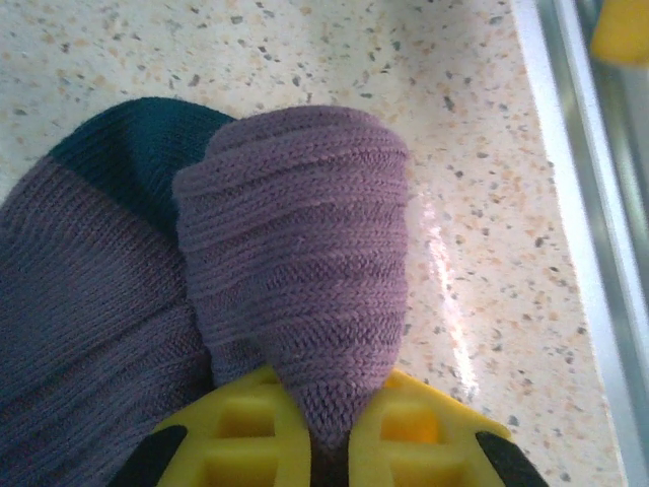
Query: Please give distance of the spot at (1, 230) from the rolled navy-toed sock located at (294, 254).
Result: 7.0 centimetres.
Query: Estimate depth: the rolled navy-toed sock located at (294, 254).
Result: 6.8 centimetres.
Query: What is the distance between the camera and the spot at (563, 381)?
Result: 12.9 centimetres.
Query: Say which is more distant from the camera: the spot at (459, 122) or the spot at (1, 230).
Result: The spot at (459, 122).
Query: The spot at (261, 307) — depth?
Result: 7.0 centimetres.
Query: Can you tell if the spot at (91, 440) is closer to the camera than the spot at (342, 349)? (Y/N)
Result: N.
